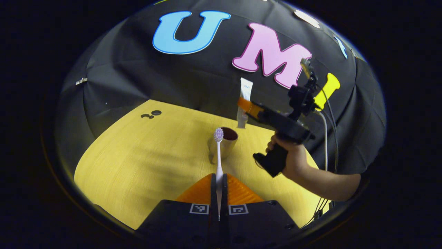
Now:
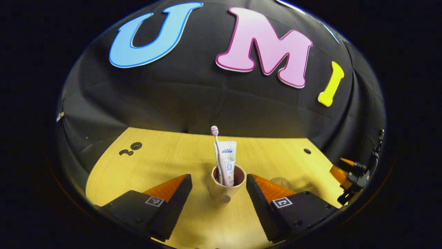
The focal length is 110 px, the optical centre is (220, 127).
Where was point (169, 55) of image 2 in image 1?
[201, 52]
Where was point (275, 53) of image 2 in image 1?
[275, 61]
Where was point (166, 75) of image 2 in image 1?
[195, 65]
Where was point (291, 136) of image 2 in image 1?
hidden
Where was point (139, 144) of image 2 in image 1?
[159, 112]
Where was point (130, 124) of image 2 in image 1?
[151, 97]
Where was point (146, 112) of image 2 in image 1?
[171, 88]
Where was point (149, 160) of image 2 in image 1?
[166, 124]
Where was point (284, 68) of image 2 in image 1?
[280, 73]
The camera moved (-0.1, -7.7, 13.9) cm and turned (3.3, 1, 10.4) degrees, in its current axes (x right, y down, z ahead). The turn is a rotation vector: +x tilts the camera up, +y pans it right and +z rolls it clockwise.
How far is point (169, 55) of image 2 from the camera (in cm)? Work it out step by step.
In image 1: (201, 52)
Lens distortion: too large to triangulate
Depth by eye ≈ 22.7 cm
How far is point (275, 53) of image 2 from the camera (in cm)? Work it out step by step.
In image 1: (275, 61)
Lens distortion: too large to triangulate
Depth by eye ≈ 24.6 cm
